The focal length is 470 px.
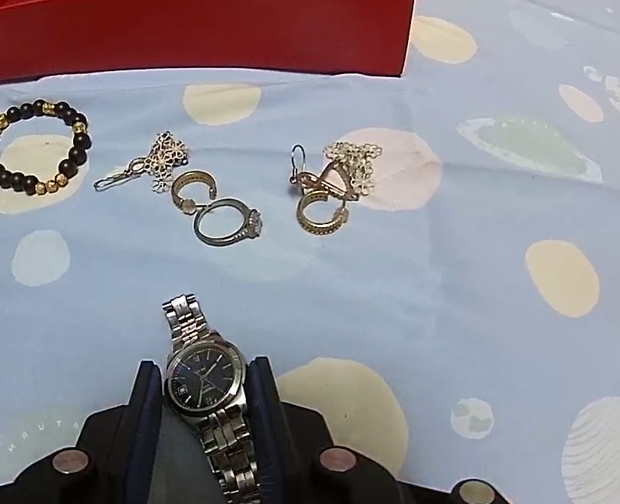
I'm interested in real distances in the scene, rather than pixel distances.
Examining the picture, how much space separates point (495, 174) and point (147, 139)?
149mm

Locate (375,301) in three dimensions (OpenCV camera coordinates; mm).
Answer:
(22, 16, 150)

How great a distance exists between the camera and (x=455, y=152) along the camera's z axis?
0.618 ft

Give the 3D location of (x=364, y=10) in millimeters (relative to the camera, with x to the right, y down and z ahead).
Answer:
(29, -104, 183)

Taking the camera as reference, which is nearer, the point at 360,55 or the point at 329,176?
the point at 329,176

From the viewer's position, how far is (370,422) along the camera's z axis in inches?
5.07

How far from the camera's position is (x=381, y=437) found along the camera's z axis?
127 millimetres

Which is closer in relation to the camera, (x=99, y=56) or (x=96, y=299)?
(x=96, y=299)

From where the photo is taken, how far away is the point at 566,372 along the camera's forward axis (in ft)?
0.454

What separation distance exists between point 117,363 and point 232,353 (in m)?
0.043

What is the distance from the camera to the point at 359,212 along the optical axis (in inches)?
6.65

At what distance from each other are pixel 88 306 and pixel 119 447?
0.256 feet

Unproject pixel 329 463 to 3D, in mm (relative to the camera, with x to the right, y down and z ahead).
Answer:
(5, 38, 79)

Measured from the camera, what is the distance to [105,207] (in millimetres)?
167

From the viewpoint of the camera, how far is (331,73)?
214 millimetres

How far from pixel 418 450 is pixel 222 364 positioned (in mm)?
63

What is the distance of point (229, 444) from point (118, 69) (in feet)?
0.635

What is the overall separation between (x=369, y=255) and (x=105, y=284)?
0.092 m

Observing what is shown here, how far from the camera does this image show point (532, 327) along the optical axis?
0.482 feet

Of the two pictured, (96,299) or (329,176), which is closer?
(96,299)

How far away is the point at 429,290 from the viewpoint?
153 millimetres

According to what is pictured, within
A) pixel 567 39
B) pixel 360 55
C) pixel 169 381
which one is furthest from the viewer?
pixel 567 39

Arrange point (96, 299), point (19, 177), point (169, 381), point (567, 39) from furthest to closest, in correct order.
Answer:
1. point (567, 39)
2. point (19, 177)
3. point (96, 299)
4. point (169, 381)
